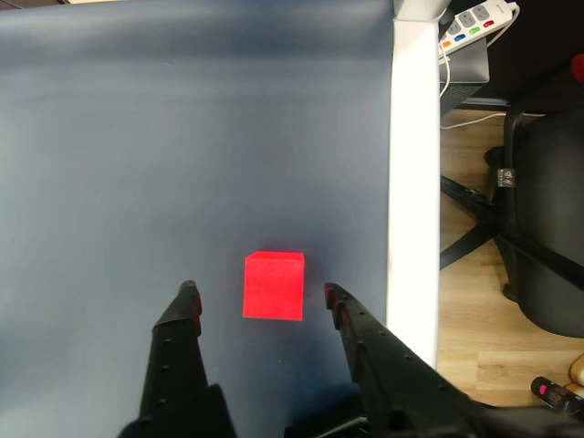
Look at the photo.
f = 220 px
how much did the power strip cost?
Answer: Can't tell its price from a photo.
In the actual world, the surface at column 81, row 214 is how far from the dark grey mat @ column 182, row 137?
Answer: Roughly 11.5 centimeters.
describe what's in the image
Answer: A red cube sits on a dark blue-grey surface between two black gripper fingers, with a white edge, a power strip, a black chair and a wooden floor off to the right.
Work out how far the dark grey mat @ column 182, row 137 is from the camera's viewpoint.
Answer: Roughly 19.9 centimeters.
